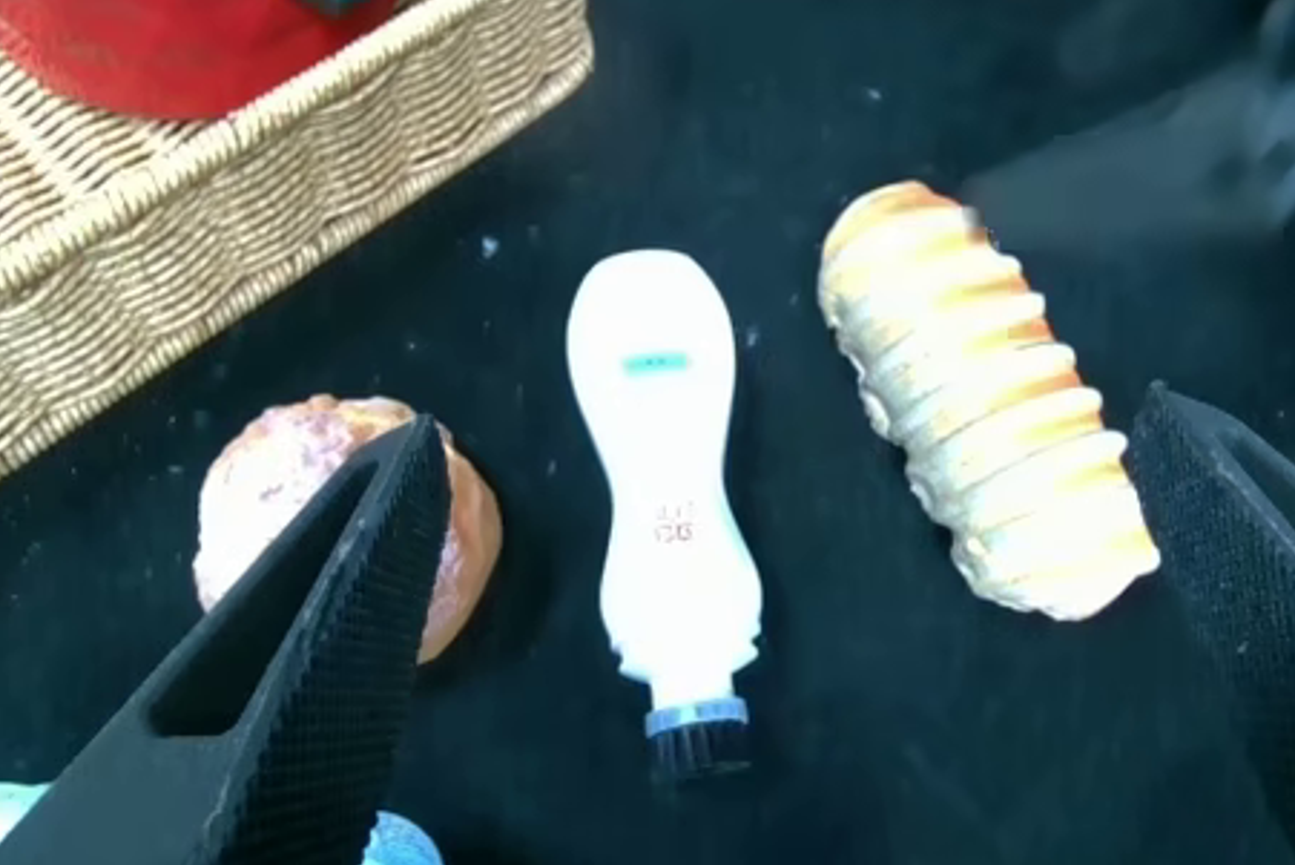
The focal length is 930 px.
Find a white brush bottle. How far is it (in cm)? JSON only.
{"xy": [653, 363], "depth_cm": 26.0}
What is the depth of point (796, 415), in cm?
29.7
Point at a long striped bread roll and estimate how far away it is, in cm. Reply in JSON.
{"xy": [977, 398], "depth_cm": 26.8}
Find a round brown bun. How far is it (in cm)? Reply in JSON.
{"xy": [294, 443], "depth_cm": 22.0}
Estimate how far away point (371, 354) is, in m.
0.288
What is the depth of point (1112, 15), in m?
0.386
